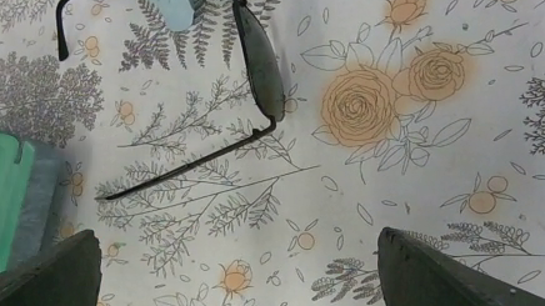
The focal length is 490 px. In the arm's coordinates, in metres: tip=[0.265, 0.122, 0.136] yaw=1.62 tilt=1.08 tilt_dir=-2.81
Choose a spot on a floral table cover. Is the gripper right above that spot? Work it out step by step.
Floral table cover: at (450, 16)
Spot straight below the gripper: (347, 245)
Offset right in the image ≈ 0.059 m
Offset up in the image ≈ 0.112 m
Image right, in the arm's axes = (cos(yaw), sin(yaw)) = (cos(1.62), sin(1.62)) = (-0.049, 0.999)
Image up, in the arm's axes = (-sin(yaw), cos(yaw)) = (-0.999, -0.049)
Move = offset right × image right + offset up × image up = 0.059 × (-0.049, 0.999) + 0.112 × (-0.999, -0.049) = (-0.115, 0.053) m
Goal = tip + move = (0.265, 0.122) + (-0.115, 0.053) = (0.150, 0.175) m
Length of the move = √((-0.115)² + 0.053²) = 0.127 m
Lined up (within 0.02 m)? 0.127 ≥ 0.02, so no
